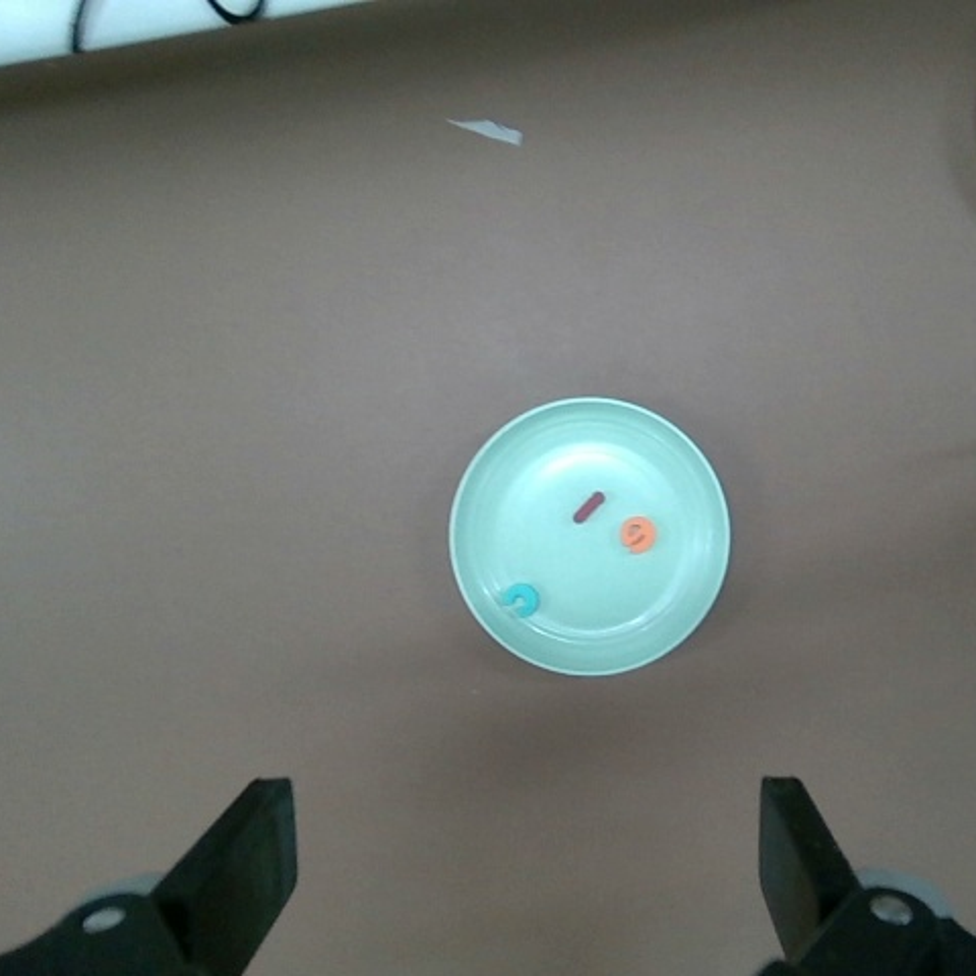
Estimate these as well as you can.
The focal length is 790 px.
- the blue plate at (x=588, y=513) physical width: 198 mm.
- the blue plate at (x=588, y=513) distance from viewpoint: 574 mm.
